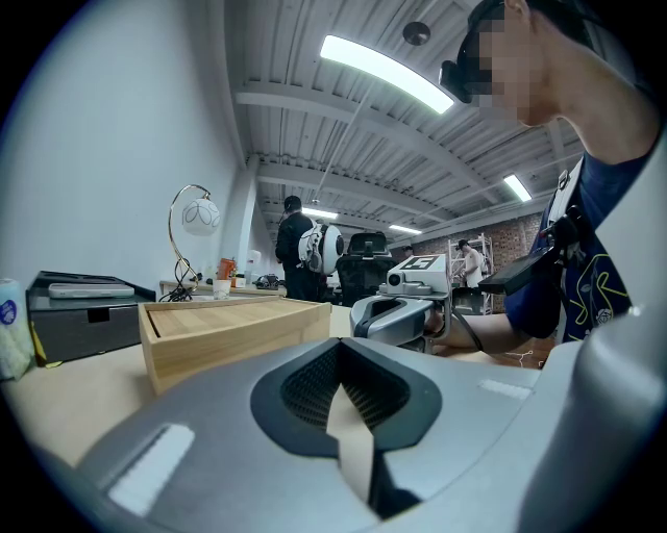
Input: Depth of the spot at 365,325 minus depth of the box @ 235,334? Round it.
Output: Estimated 1 inch.
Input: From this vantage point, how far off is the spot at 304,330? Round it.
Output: Estimated at 8 inches.
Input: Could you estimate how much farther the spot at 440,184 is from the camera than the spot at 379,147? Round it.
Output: By about 24 inches.
